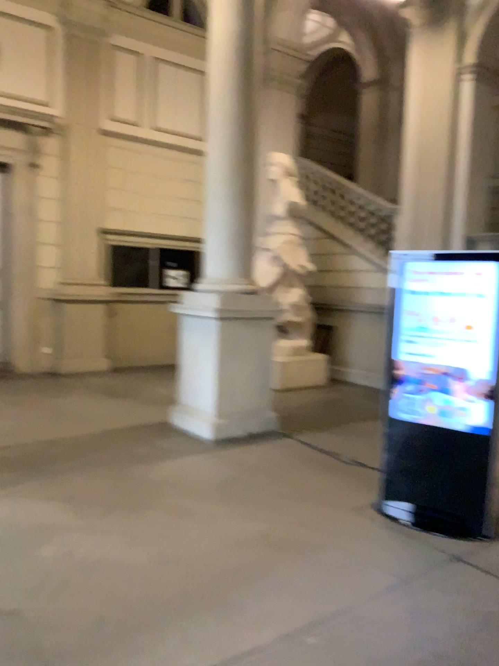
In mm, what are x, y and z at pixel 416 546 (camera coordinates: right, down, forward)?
(1003, 1305, 3379)

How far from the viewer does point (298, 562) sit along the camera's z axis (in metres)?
3.13

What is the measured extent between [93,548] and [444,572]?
1980 mm

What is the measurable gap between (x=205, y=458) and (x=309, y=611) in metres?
2.35

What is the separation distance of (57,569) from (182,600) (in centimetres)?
73

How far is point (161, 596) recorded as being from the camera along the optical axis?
2.75m

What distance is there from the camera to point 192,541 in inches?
131

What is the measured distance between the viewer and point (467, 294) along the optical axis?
3623 millimetres

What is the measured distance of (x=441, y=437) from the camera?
370 centimetres

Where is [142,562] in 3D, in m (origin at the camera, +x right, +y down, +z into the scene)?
(-0.59, 1.27, 3.06)

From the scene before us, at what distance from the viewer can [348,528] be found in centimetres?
358

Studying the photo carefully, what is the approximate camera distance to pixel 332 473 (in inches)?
181

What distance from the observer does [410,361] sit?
3.85 metres

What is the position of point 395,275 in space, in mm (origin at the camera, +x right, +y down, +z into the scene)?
(1008, -385, 3885)

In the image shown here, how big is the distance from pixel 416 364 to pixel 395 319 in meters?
0.34

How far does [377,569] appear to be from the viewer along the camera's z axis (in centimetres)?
308
